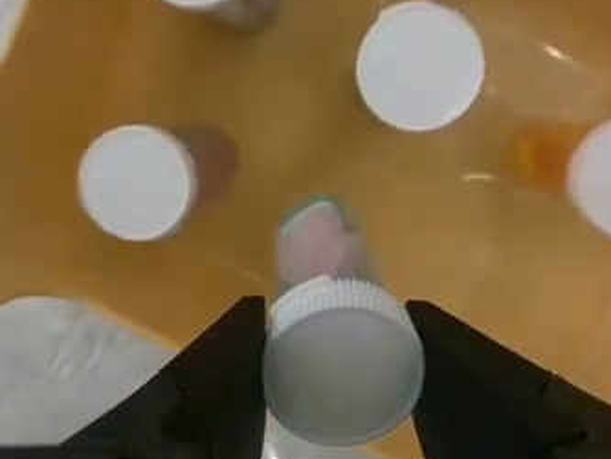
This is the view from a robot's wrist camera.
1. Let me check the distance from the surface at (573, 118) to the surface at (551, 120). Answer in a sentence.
Measured point to point, the surface at (573, 118) and the surface at (551, 120) are 0.6 centimeters apart.
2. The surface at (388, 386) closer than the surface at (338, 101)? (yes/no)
Yes.
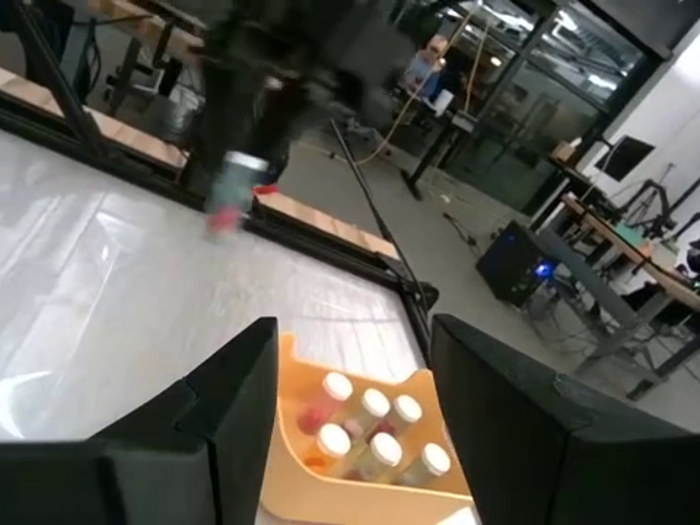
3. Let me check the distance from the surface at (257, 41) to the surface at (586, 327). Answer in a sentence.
Measured point to point, the surface at (257, 41) and the surface at (586, 327) are 360.7 centimeters apart.
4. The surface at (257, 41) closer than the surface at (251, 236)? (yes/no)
Yes.
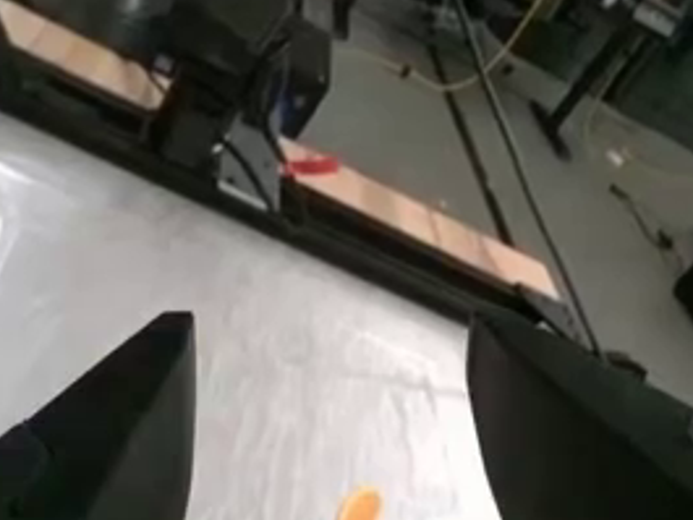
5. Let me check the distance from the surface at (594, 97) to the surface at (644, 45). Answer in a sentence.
Measured point to point, the surface at (594, 97) and the surface at (644, 45) are 38.2 centimeters apart.
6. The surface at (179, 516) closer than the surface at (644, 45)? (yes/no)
Yes.
